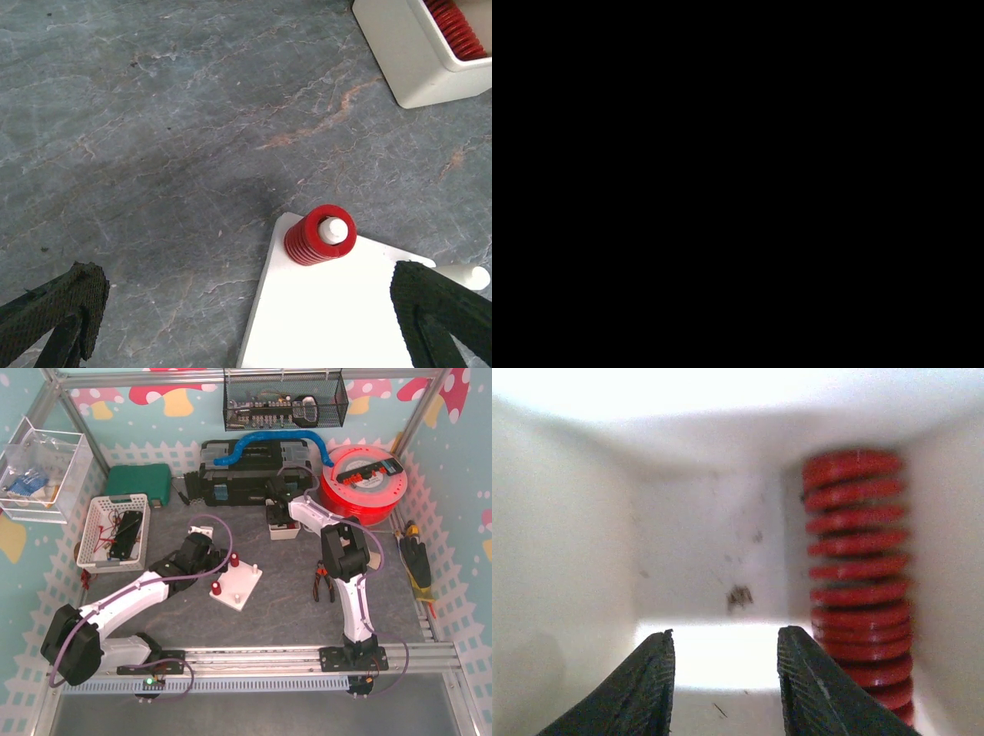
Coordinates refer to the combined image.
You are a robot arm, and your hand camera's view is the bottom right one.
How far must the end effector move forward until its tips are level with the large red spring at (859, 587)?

Approximately 0.3 in

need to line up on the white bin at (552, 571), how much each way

1.5 in left, then 1.2 in up

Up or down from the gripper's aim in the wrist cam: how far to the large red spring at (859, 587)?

0.6 in up

